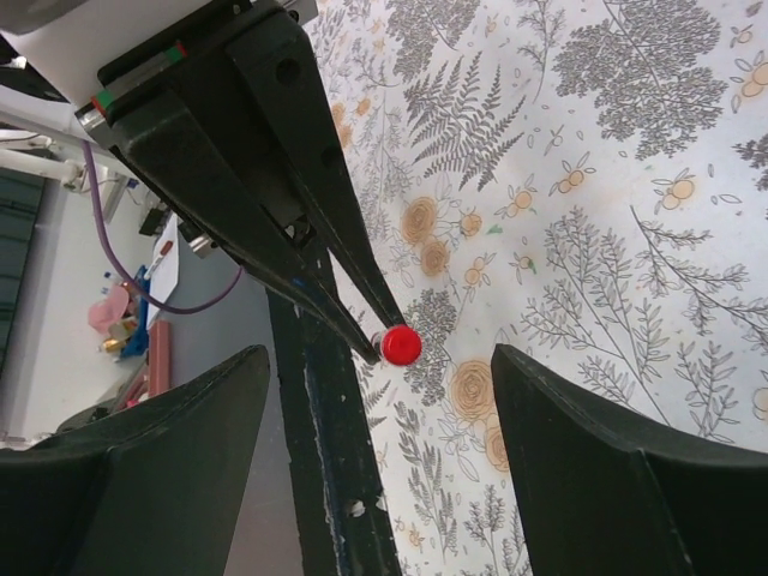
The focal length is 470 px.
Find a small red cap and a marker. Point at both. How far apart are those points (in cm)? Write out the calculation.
Small red cap: at (401, 342), depth ≈ 12.0 cm
Marker: at (169, 245), depth ≈ 93.4 cm
Difference across the image ≈ 44.5 cm
Depth difference = 93.4 - 12.0 = 81.4 cm
Straight-line distance = √(difference across the image² + depth difference²) = √(44.5² + 81.4²) = 92.8 cm
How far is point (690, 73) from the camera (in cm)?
24.3
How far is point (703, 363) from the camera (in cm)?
21.3
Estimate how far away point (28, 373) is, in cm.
204.9
